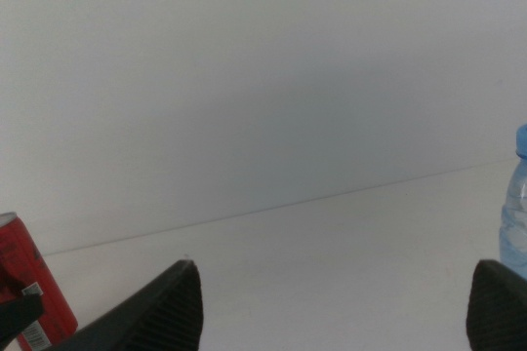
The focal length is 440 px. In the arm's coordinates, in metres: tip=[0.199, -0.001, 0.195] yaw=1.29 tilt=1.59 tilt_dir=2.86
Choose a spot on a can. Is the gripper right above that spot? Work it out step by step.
Can: at (28, 283)
Where the gripper would land: below the picture
Gap right in the picture ≈ -0.300 m
Gap up in the picture ≈ 0.250 m
Picture right, in the arm's axes = (cos(yaw), sin(yaw)) = (cos(1.29), sin(1.29)) = (0.277, 0.961)
Picture up, in the arm's axes = (-sin(yaw), cos(yaw)) = (-0.961, 0.277)
Move = gap right · picture right + gap up · picture up = -0.300 · (0.277, 0.961) + 0.250 · (-0.961, 0.277) = (-0.323, -0.219) m
New position = tip + move = (0.199, -0.001) + (-0.323, -0.219) = (-0.124, -0.220) m
Length of the move = √((-0.323)² + (-0.219)²) = 0.390 m
Lined up (within 0.02 m)? 0.390 ≥ 0.02, so no
